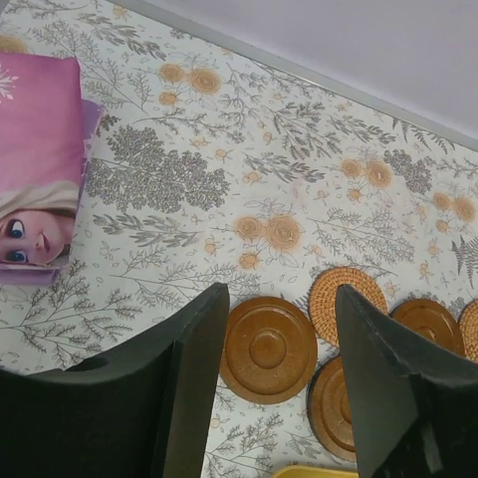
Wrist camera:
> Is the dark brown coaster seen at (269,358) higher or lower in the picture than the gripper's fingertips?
Lower.
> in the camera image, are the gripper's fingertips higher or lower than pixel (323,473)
Higher.
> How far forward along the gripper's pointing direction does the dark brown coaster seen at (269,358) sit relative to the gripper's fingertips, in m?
Roughly 0.086 m.
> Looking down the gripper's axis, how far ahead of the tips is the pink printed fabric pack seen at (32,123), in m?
Roughly 0.242 m.
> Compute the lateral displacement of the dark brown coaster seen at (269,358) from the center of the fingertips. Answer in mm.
18 mm to the left.
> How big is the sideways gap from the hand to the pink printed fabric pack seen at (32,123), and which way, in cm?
24.2 cm to the left.
